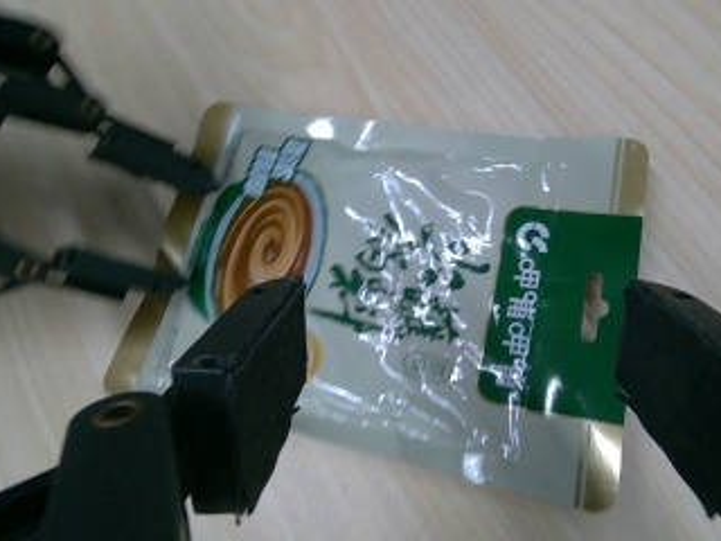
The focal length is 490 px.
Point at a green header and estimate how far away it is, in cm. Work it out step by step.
Position in the image: (562, 309)
Opposite edges: (549, 411), (569, 211)
Size in pixels = √((569 - 549)² + (411 - 211)²) = 201 px
True size ≈ 7.3 cm
Depth = focal length × true size / size in pixels = 490 × 7.3 / 201 = 17.8 cm
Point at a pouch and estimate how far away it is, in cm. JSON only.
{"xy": [411, 294], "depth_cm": 18.1}
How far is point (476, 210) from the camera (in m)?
0.191
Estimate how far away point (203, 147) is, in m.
0.216
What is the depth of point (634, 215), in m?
0.178
